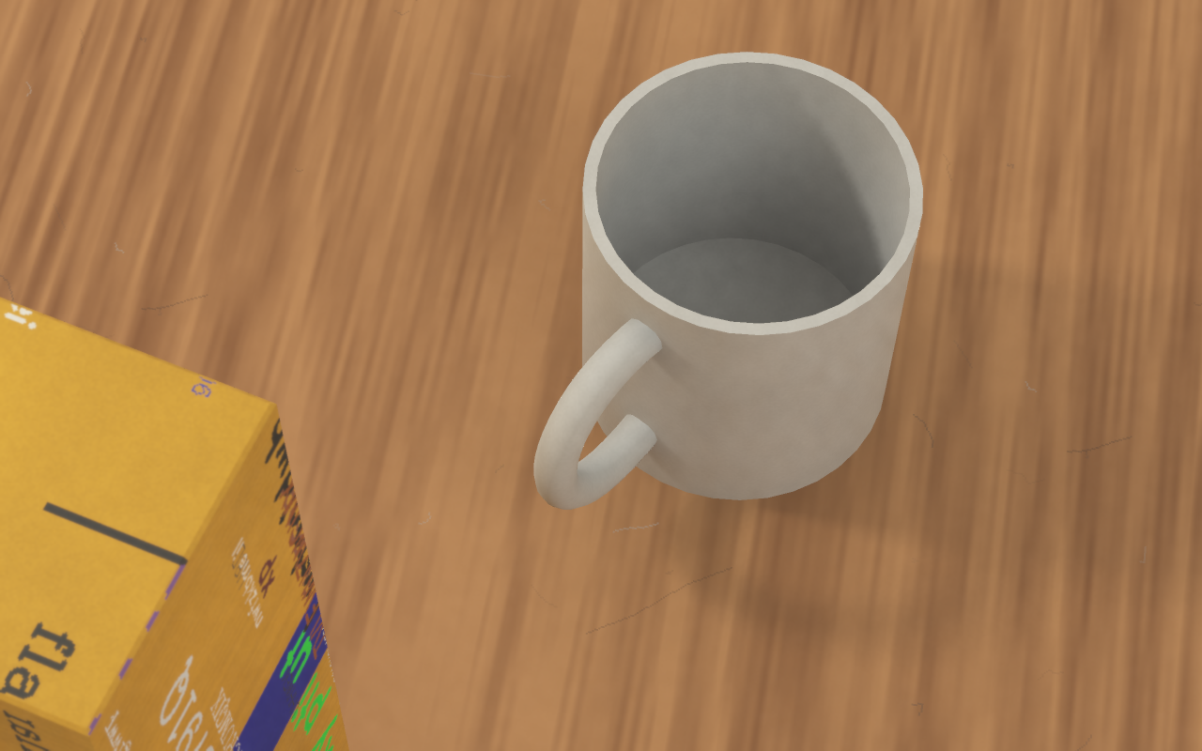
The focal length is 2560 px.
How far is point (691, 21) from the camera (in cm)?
70.9
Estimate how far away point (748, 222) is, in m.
0.66
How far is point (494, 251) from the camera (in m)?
0.67
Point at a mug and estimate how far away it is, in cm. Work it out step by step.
Position in the image: (735, 239)
Edges: (700, 494), (776, 54)
Size in pixels = sqrt((776 - 700)^2 + (494 - 54)^2) = 447 px
Actual size ≈ 11.0 cm
Depth = focal length * actual size / size in pixels = 2560 * 11.0 / 447 = 63.0 cm
